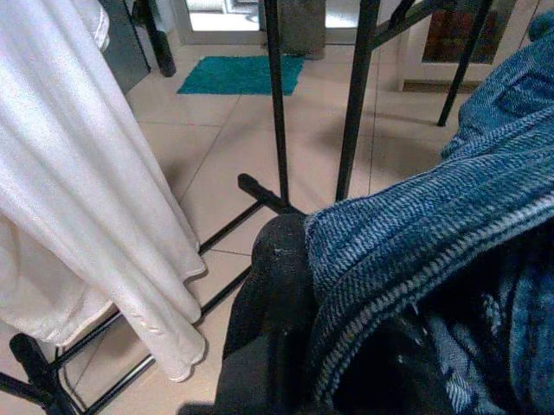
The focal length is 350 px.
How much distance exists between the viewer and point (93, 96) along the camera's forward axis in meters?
0.485

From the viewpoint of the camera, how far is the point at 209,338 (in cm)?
75.6

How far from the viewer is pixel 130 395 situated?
0.691m

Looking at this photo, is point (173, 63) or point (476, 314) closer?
point (476, 314)

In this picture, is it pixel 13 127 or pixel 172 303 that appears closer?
pixel 13 127

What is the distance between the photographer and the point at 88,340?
2.474 ft

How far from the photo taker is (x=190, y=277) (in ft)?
2.820

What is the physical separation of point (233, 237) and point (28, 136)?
0.588 m

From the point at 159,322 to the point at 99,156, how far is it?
0.924 ft

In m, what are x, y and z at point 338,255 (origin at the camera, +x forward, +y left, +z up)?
(0.063, -0.010, -0.009)

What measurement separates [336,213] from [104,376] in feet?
2.706

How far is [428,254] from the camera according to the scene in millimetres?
54

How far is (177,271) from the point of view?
2.500ft

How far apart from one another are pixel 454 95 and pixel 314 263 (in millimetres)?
1161

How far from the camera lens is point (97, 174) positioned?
479mm

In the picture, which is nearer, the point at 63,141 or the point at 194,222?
the point at 63,141

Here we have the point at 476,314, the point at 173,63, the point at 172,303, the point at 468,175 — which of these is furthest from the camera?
the point at 173,63

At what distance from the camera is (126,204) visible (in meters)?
0.565

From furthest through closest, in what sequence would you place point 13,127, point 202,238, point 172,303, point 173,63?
1. point 173,63
2. point 202,238
3. point 172,303
4. point 13,127

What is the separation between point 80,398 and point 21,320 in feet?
1.161

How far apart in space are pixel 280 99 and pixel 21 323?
0.551 metres

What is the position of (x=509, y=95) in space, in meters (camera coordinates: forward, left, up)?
(0.142, -0.094, 0.046)

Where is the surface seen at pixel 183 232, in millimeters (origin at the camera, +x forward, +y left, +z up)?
(774, 211, -54)
